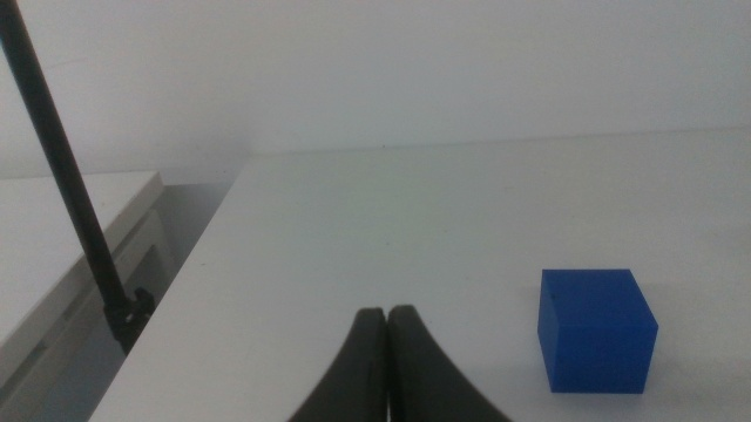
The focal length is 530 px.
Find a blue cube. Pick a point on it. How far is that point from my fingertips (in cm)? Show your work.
Where the fingertips would meet: at (392, 349), depth ≈ 11.9 cm
Blue cube: at (595, 331), depth ≈ 27.9 cm
Ahead = object depth - fingertip depth = 27.9 - 11.9 = 16.0 cm
Right of the fingertips ≈ 11.1 cm
Down from the fingertips ≈ 3.2 cm
Straight-line distance = √(ahead² + right² + down²) = √(16.0² + 11.1² + 3.2²) = 19.7 cm
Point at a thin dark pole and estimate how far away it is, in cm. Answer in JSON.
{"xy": [70, 201], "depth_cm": 41.1}
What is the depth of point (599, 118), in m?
0.60
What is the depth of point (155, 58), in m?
0.59
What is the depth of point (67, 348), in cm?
43.1
